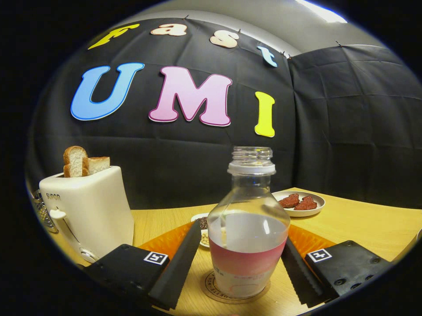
the orange mat at pixel (163, 239) vs pixel (132, 100) closest	orange mat at pixel (163, 239)
distance camera to pixel (275, 213) (centimeters)	8.6
farther object (pixel (299, 99) | pixel (213, 139))	pixel (299, 99)
pixel (249, 252) compared to pixel (255, 90), nearer	pixel (249, 252)
pixel (200, 111) depth from viewpoint (centimeters)	53.8
est. distance the orange mat at pixel (163, 239) to pixel (132, 100) (centimeters)	50.2
